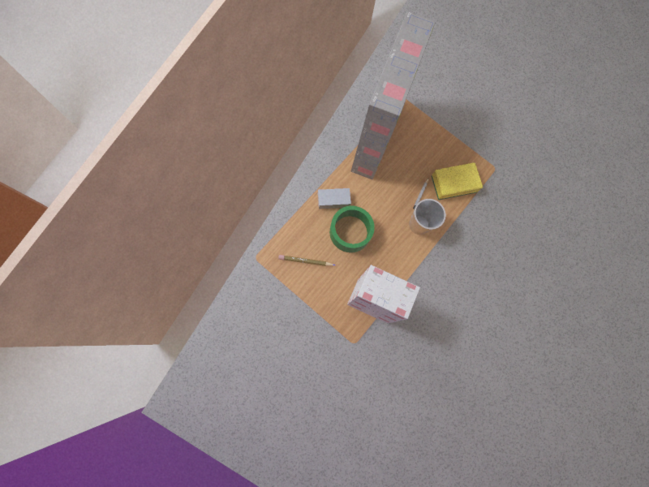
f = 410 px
<question>Please tell me whether the box near (391, 93) or the block near (333, 198) is farther from the camera. Reply in plain English.</question>
<answer>Of the two, the box near (391, 93) and the block near (333, 198), the farther is the block.</answer>
<question>Measure the straight-line distance from the box near (391, 93) to the block near (333, 198). Answer in cm. Reply in plain English.</question>
<answer>The straight-line distance between the box near (391, 93) and the block near (333, 198) is 28.3 centimetres.</answer>
<question>Between the spot at (268, 201) and the spot at (311, 261), what's closest to the camera? Reply in plain English.</question>
<answer>Between the spot at (268, 201) and the spot at (311, 261), the one that comes first in depth is the spot at (311, 261).</answer>
<question>the cup near (427, 217) or the spot at (139, 355) nearer to camera
Reply in plain English.</question>
<answer>The nearer to the camera, of the cup near (427, 217) and the spot at (139, 355), is the cup near (427, 217).</answer>
<question>What's the camera depth reading for the spot at (397, 263)? Answer in cm. Reply in plain English.</question>
<answer>The camera sees the spot at (397, 263) at a depth of 90.7 centimetres.</answer>
<question>camera to the spot at (491, 321) distance pls
Answer in cm. Reply in plain English.</question>
<answer>The range from the camera to the spot at (491, 321) is 89.0 centimetres.</answer>
<question>Estimate how far from the lens the spot at (382, 316) is. Answer in cm. Reply in plain English.</question>
<answer>The camera sees the spot at (382, 316) at a depth of 80.5 centimetres.</answer>
<question>How far back from the lens is the spot at (332, 131)? Answer in cm. Reply in plain English.</question>
<answer>The z-distance from the camera to the spot at (332, 131) is 97.9 centimetres.</answer>
